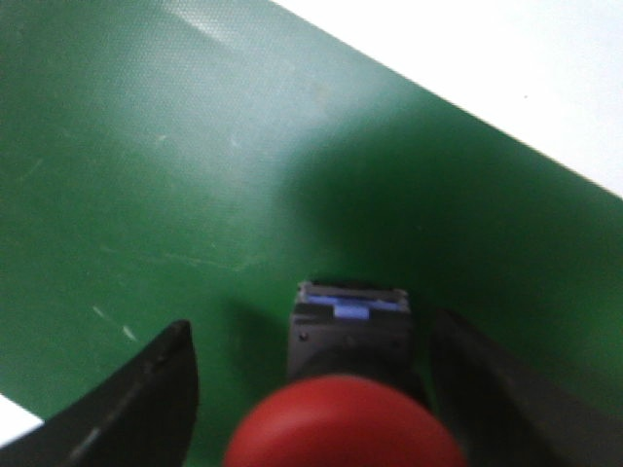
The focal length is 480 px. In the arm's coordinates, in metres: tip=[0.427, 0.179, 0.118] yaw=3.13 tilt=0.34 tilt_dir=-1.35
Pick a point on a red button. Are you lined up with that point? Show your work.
Red button: at (350, 428)
Going straight down, the gripper lands at: (320, 353)
Error right in the picture ≈ 0.008 m
Error up in the picture ≈ 0.000 m
Picture right, in the arm's axes = (cos(yaw), sin(yaw)) = (cos(3.13), sin(3.13)) = (-1.000, 0.012)
Picture up, in the arm's axes = (-sin(yaw), cos(yaw)) = (-0.012, -1.000)
Move = error right × picture right + error up × picture up = 0.008 × (-1.000, 0.012) + 0.000 × (-0.012, -1.000) = (-0.008, 0.000) m
Goal = tip + move = (0.427, 0.179) + (-0.008, 0.000) = (0.419, 0.179) m
Length of the move = √((-0.008)² + 0.000²) = 0.008 m
Lined up (within 0.02 m)? 0.008 < 0.02, so yes
